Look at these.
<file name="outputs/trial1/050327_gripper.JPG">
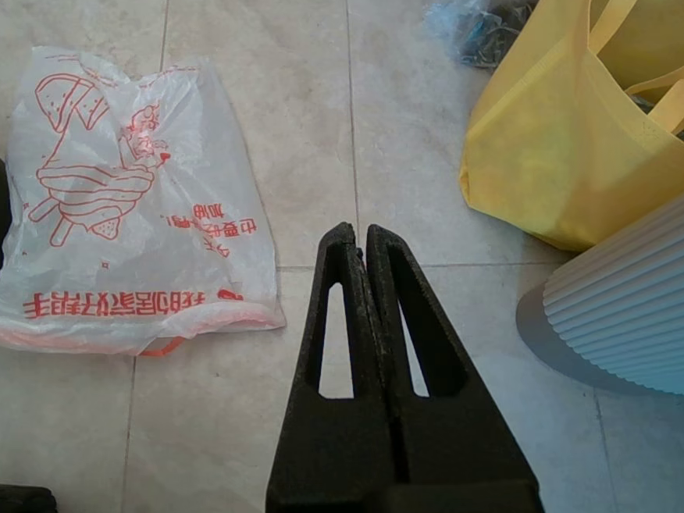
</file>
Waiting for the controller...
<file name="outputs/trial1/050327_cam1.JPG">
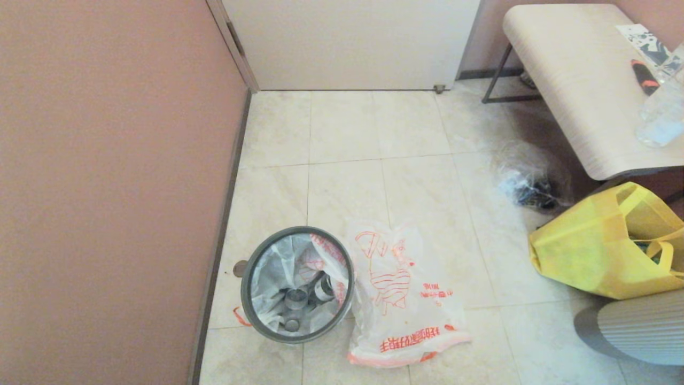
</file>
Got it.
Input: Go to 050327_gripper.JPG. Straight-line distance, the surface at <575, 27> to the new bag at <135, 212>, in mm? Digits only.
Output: 522
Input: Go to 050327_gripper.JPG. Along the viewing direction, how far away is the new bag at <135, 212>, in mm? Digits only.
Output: 617
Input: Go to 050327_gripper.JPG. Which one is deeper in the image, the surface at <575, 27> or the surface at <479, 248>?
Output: surface at <479, 248>
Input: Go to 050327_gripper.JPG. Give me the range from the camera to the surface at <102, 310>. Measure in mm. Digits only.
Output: 570
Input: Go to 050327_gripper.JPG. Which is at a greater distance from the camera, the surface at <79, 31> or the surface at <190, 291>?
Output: surface at <79, 31>
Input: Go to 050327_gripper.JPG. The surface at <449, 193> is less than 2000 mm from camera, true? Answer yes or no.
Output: yes
